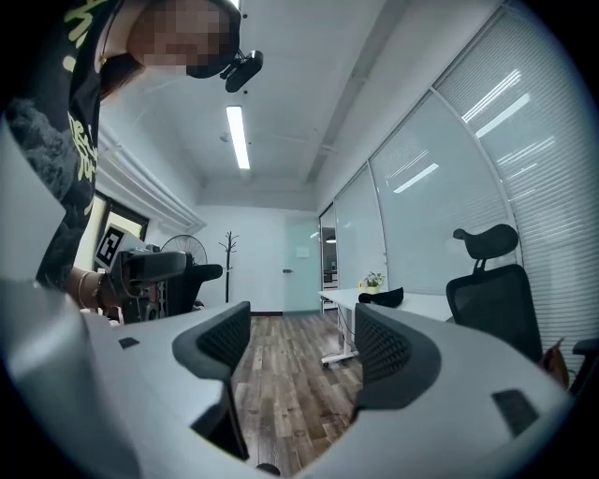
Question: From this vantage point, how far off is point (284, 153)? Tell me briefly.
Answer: The estimated depth of point (284, 153) from the camera is 287.8 centimeters.

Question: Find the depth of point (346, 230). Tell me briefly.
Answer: The range from the camera to point (346, 230) is 217.2 centimeters.

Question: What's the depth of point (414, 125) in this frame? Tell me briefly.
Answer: The depth of point (414, 125) is 86.9 centimeters.

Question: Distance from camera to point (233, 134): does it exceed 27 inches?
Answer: yes

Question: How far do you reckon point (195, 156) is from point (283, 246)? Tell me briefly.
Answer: The 3D distance between point (195, 156) and point (283, 246) comes to 286.4 centimeters.

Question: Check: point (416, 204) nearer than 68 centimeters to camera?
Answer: no

